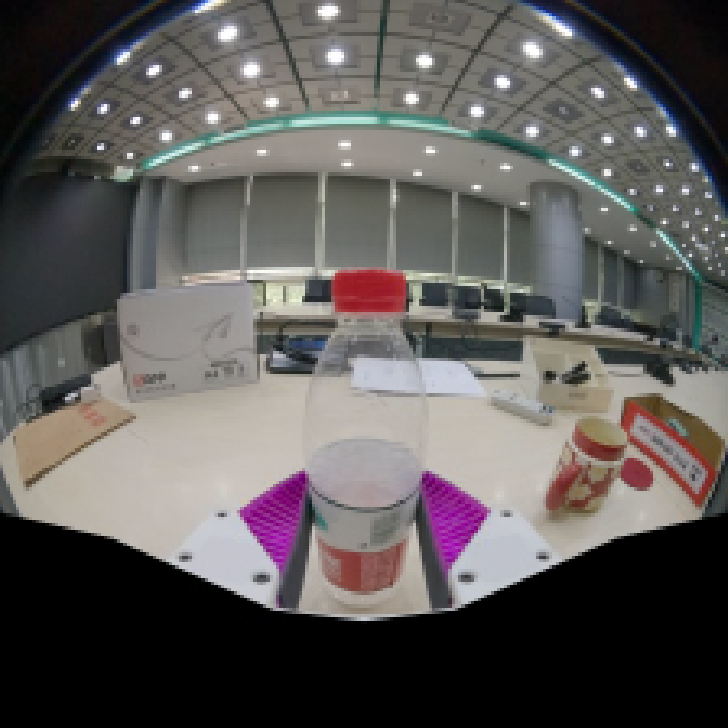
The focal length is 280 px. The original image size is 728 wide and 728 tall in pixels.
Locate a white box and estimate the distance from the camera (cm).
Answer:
(186, 339), 49.3 cm

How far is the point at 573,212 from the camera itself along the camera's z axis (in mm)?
3091

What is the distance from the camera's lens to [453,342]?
6.670 feet

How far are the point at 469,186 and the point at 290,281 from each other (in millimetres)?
3869

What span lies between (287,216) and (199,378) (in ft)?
15.85

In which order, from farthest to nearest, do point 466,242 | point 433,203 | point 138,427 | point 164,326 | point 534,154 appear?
point 466,242 → point 433,203 → point 534,154 → point 164,326 → point 138,427

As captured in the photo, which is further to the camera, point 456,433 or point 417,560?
point 456,433

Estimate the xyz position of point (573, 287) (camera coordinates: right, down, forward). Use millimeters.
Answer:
(3283, -1182, 3462)

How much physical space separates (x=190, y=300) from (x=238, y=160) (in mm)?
4515

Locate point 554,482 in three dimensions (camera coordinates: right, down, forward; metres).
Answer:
(0.191, 0.122, 0.220)

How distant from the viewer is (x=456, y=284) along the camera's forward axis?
540.9 centimetres

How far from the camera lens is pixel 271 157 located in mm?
3403

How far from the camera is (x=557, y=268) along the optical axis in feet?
11.58

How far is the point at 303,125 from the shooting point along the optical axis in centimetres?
253.1

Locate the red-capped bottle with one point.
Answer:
[365,440]

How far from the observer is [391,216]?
481.9 centimetres

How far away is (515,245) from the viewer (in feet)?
17.50

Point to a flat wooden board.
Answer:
(66, 433)

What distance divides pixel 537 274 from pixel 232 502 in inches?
196.46

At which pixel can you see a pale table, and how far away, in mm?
[196, 456], 323 mm

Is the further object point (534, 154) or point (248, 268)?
point (248, 268)
